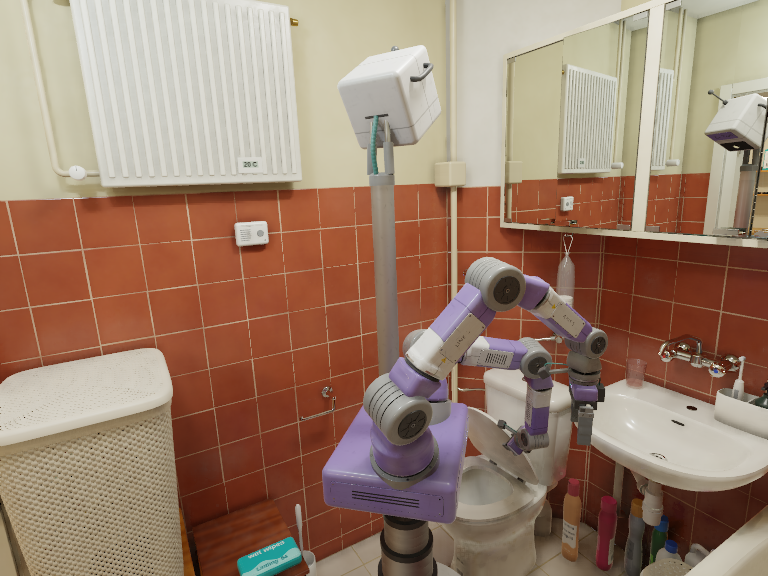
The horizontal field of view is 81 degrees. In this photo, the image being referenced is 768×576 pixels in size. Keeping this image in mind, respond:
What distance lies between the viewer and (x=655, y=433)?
1561mm

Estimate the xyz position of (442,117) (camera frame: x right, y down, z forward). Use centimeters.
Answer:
(24.8, -72.2, 190.0)

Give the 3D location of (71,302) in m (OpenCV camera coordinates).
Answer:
(-0.937, 0.043, 1.345)

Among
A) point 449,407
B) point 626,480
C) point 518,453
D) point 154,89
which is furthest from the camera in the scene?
point 626,480

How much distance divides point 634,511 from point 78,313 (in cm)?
212.2

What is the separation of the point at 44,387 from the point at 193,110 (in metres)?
0.872

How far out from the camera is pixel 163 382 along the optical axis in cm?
118.1

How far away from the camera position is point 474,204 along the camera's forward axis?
195.2cm

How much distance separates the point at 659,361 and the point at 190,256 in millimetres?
1746

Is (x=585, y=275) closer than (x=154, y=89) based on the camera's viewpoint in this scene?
No

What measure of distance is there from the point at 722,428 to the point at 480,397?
950 millimetres

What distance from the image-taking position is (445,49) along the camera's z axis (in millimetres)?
1851

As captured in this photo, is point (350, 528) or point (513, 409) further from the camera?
point (350, 528)

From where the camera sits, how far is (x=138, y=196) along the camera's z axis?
138.5 centimetres

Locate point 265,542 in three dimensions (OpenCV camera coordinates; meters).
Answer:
(-0.413, 0.886, 1.563)

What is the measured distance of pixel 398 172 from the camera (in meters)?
1.838

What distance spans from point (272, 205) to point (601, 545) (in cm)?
188.7

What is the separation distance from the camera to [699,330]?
156.8 centimetres

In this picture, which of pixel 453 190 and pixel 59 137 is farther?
pixel 453 190

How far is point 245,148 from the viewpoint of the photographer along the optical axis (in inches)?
56.95

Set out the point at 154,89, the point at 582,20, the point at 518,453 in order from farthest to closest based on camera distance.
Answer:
1. the point at 582,20
2. the point at 518,453
3. the point at 154,89

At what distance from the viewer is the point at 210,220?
1503 mm

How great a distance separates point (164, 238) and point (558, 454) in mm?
1639
